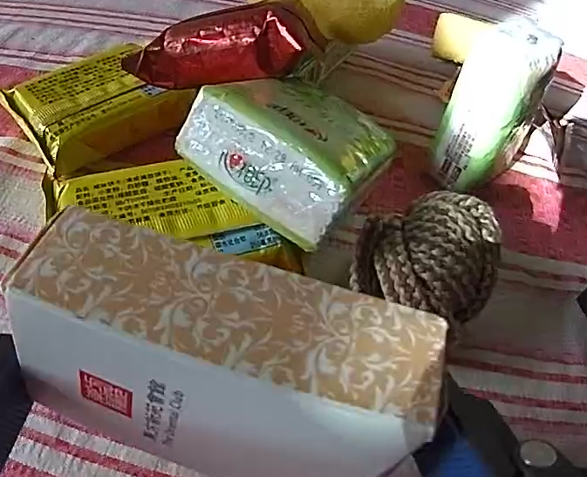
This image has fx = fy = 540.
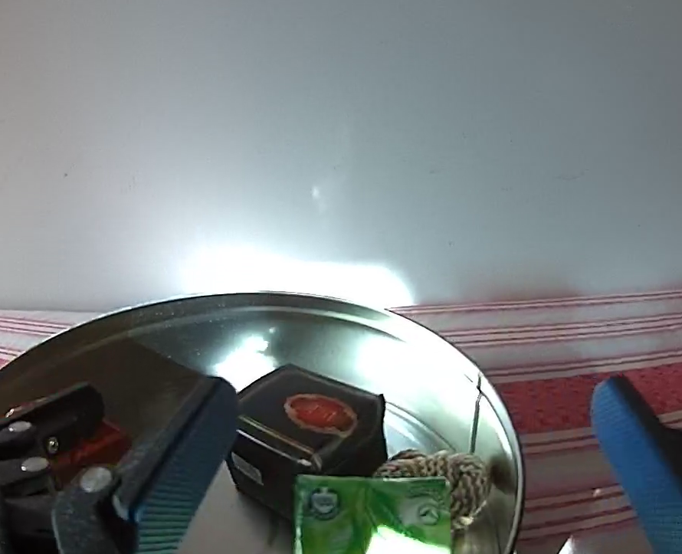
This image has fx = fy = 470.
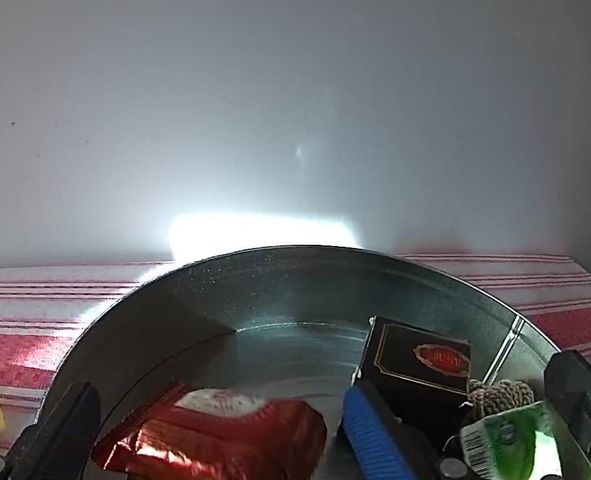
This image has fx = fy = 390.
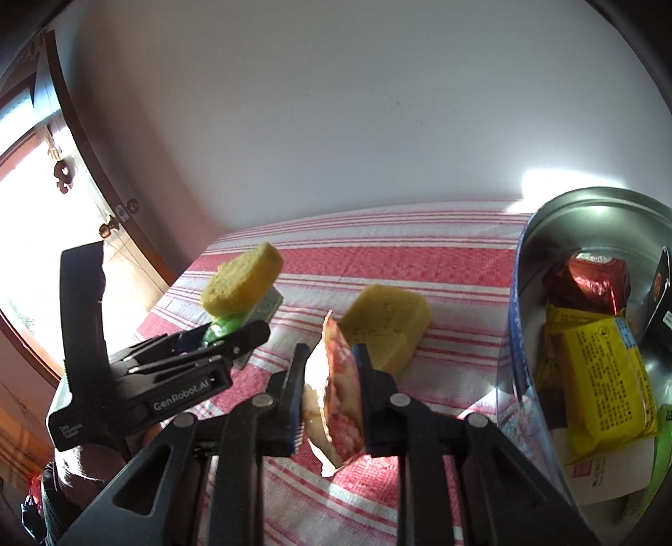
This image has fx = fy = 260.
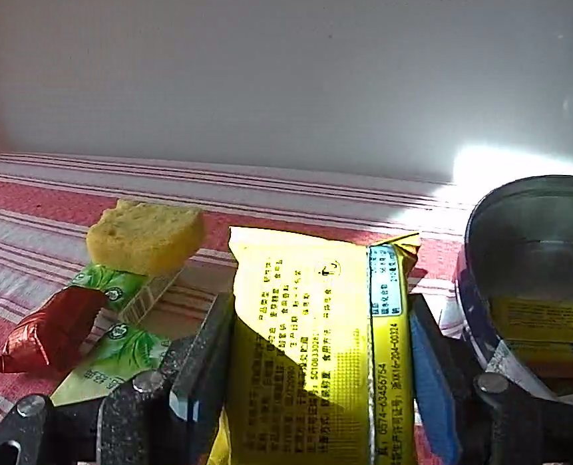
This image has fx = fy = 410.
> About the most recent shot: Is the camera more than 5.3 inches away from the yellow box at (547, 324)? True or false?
true
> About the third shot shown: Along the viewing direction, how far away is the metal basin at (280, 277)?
9.8 inches
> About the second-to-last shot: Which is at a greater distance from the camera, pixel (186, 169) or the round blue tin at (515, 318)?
pixel (186, 169)
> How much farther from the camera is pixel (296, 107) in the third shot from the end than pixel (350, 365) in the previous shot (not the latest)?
8.6 inches
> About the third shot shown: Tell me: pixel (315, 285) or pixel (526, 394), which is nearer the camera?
pixel (526, 394)
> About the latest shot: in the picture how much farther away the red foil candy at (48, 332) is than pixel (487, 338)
1.0 inches
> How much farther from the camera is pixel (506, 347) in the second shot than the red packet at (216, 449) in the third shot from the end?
8.5 inches
